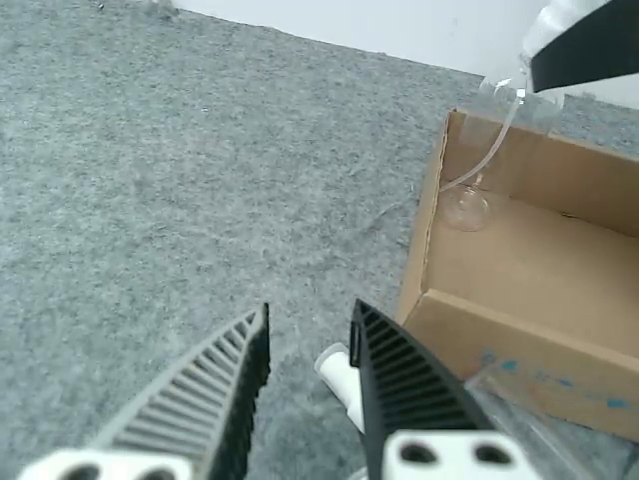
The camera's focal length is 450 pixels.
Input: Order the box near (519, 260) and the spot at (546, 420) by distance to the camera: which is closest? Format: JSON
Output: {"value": "spot at (546, 420)"}
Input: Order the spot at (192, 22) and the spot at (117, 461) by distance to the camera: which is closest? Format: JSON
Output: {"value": "spot at (117, 461)"}
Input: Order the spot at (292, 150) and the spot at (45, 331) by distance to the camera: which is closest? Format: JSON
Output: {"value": "spot at (45, 331)"}
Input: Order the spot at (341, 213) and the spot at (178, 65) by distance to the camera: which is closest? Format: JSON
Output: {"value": "spot at (341, 213)"}
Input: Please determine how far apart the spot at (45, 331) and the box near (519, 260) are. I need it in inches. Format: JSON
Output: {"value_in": 11.2}
